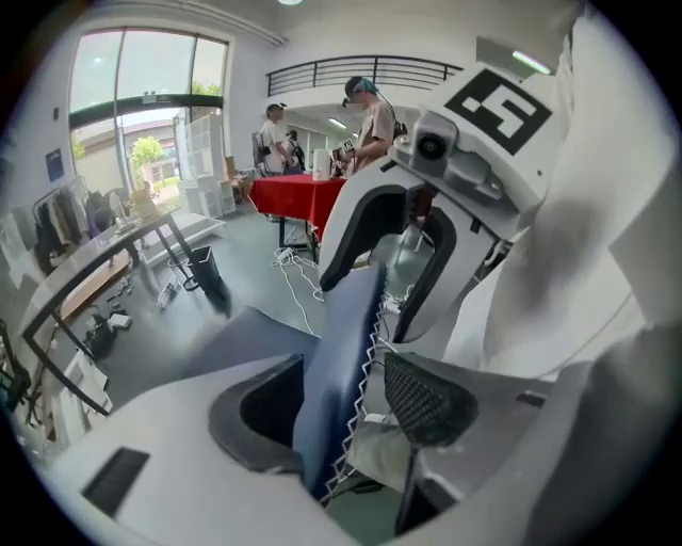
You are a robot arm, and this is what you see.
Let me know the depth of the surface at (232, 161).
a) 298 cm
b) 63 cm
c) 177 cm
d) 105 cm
a) 298 cm
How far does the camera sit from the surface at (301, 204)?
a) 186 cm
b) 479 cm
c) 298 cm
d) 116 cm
d) 116 cm
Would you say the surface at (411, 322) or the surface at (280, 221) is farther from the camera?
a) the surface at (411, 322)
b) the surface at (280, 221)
b) the surface at (280, 221)
